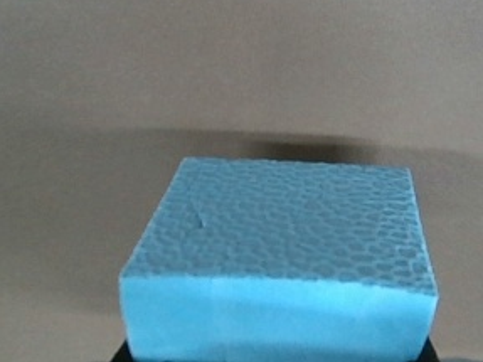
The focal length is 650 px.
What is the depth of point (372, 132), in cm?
19.7
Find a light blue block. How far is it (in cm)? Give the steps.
Position in the image: (278, 290)
Endpoints: (127, 323), (429, 323)
Size in pixels = 429 − 127 = 302 px
Physical size ≈ 5.6 cm
Distance from the camera = focal length × physical size ÷ size in pixels = 650 × 5.6 ÷ 302 = 12.1 cm
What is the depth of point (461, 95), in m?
0.195
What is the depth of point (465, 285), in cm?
21.2
